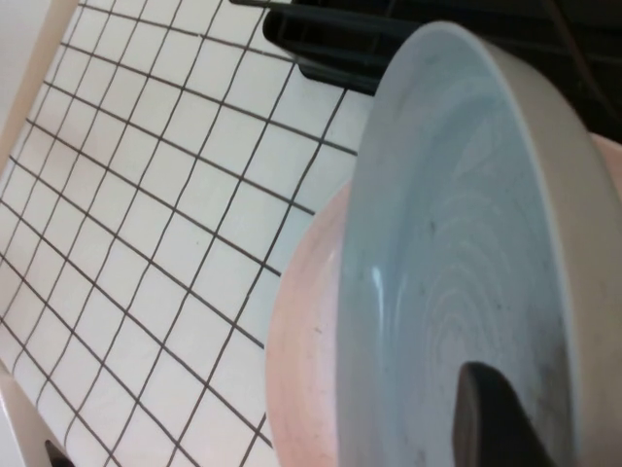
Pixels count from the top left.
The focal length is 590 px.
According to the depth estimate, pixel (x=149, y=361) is 0.42 m from the camera.
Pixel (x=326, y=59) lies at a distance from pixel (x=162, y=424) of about 0.26 m.
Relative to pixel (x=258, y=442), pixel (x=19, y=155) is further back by 0.27 m.
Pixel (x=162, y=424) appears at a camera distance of 0.40 m.
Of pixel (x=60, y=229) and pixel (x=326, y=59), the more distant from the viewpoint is pixel (x=60, y=229).
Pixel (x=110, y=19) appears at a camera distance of 0.56 m.
